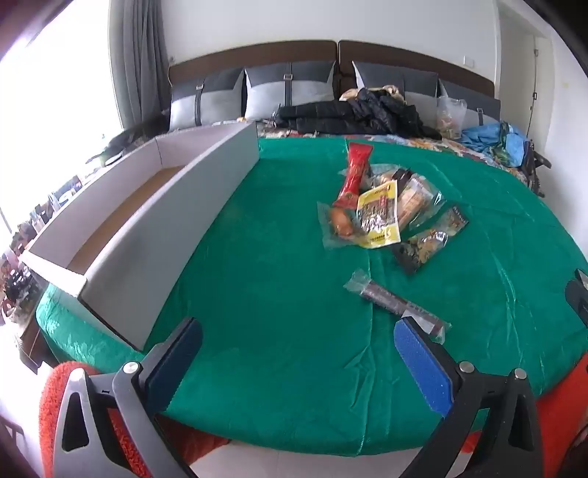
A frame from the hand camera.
[request] Is the camera more than 70 cm away from the point at (254, 93)? Write 1 for yes and 0 for no.
[reply] 1
[request] how far is it the point at (254, 93) to the point at (287, 175)
Report lengths in cm. Number only.
[reply] 104.5
[request] What is the distance between the camera and the point at (159, 359) in cm? Number only.
[reply] 6.6
[request] Depth of the point at (332, 271) from the viewer in cm? Number only.
[reply] 23.6
[request] Say how far the point at (159, 359) is from the point at (401, 395). Report lengths in cm. Number only.
[reply] 17.1
[request] Check whether the point at (287, 175) lies at a greater depth than the point at (401, 395). Write 1 for yes and 0 for no.
[reply] 1
[request] depth of the point at (442, 139)
Report lengths in cm. Number only.
[reply] 94.3
[request] Say the depth of the point at (419, 360). Report lengths in cm. Number only.
[reply] 7.6
